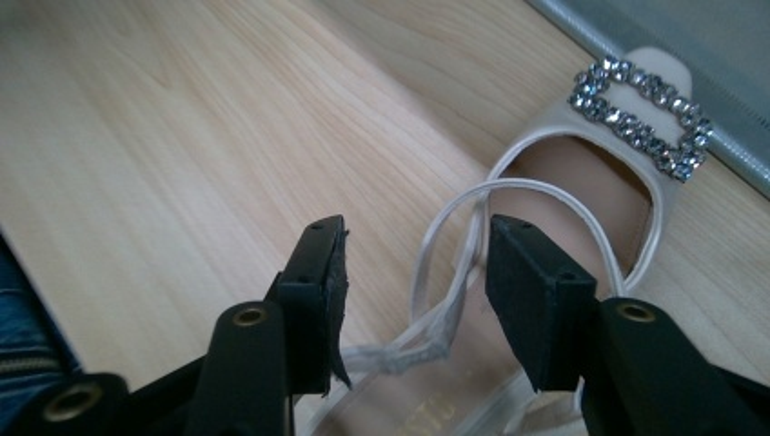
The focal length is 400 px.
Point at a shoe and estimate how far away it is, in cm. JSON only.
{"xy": [587, 177], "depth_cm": 19.2}
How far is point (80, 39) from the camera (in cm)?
24.7
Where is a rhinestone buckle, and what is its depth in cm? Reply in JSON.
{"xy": [678, 158], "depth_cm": 17.6}
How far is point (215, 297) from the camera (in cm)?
20.2
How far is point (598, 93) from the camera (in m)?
0.181
